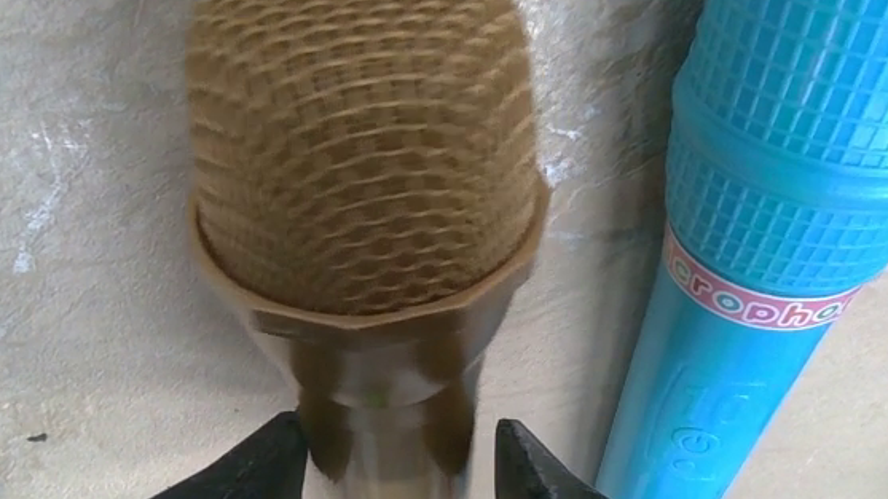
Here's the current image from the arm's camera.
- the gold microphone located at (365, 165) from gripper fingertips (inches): 3.4
